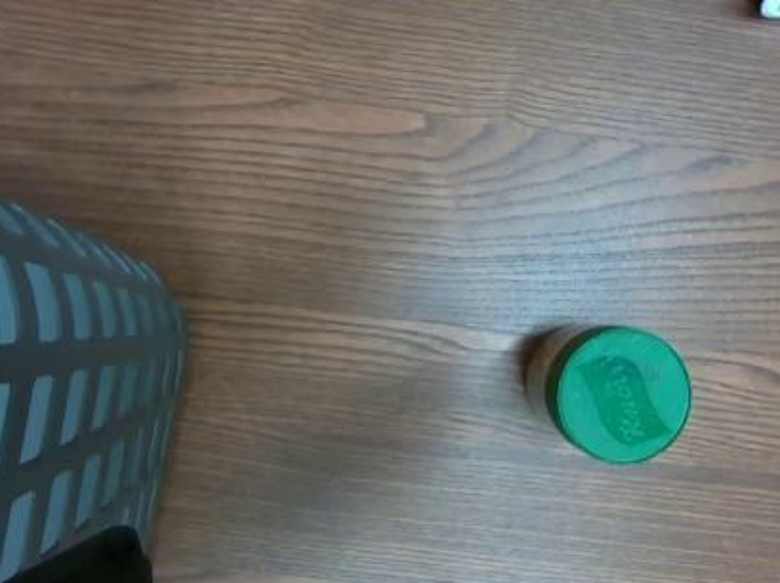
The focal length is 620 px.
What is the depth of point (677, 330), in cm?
37.9
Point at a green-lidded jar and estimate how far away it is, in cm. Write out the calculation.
Position in the image: (607, 378)
Edges: (609, 328), (609, 462)
Span in pixels = 462 - 328 = 134 px
Actual span ~ 6.3 cm
Distance = focal length * actual span / span in pixels = 620 * 6.3 / 134 = 29.1 cm
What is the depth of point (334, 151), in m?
0.36
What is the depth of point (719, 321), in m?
0.38
